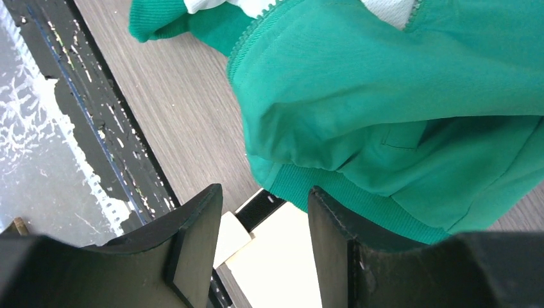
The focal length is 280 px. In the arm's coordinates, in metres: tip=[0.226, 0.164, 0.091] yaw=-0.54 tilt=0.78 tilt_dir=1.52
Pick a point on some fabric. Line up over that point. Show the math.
Fabric: pixel (391, 115)
Where the gripper would land: (293, 170)
Gap right in the image ≈ 0.061 m
Gap up in the image ≈ 0.041 m
Image right, in the arm's axes = (cos(yaw), sin(yaw)) = (cos(-0.54), sin(-0.54)) = (0.858, -0.514)
Image up, in the arm's axes = (-sin(yaw), cos(yaw)) = (0.514, 0.858)
Move = gap right * image right + gap up * image up = 0.061 * (0.858, -0.514) + 0.041 * (0.514, 0.858) = (0.073, 0.004) m
Goal = tip + move = (0.226, 0.164) + (0.073, 0.004) = (0.299, 0.168) m
Length of the move = sqrt(0.073^2 + 0.004^2) = 0.073 m
Lined up to begin with (within 0.02 m)? 0.073 >= 0.02, so no
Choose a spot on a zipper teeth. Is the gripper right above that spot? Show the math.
Zipper teeth: pixel (233, 58)
Where the gripper would land: (293, 170)
Gap right in the image ≈ -0.015 m
Gap up in the image ≈ 0.068 m
Image right, in the arm's axes = (cos(yaw), sin(yaw)) = (cos(-0.54), sin(-0.54)) = (0.858, -0.514)
Image up, in the arm's axes = (-sin(yaw), cos(yaw)) = (0.514, 0.858)
Move = gap right * image right + gap up * image up = -0.015 * (0.858, -0.514) + 0.068 * (0.514, 0.858) = (0.022, 0.066) m
Goal = tip + move = (0.226, 0.164) + (0.022, 0.066) = (0.248, 0.230) m
Length of the move = sqrt(0.022^2 + 0.066^2) = 0.070 m
Lined up (within 0.02 m)? 0.070 >= 0.02, so no
